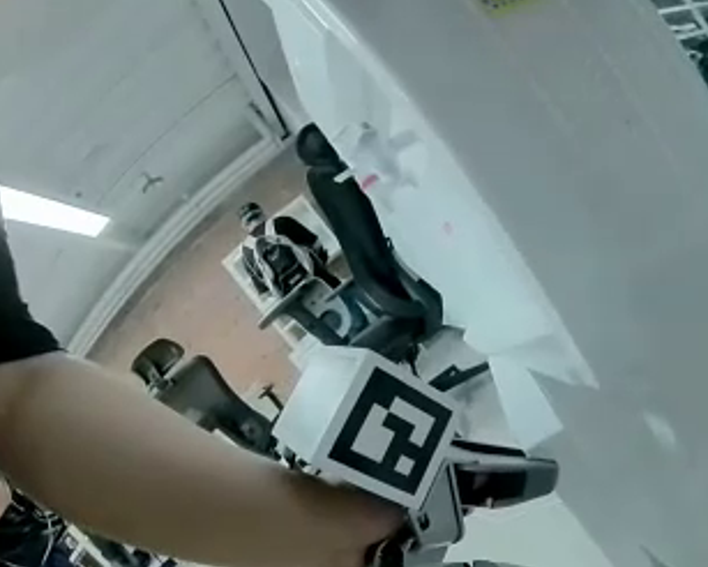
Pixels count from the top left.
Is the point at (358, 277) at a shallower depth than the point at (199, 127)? Yes.
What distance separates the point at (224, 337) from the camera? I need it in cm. 395cm.
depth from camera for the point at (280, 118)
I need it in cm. 369cm.
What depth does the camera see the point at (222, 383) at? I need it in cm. 195cm.
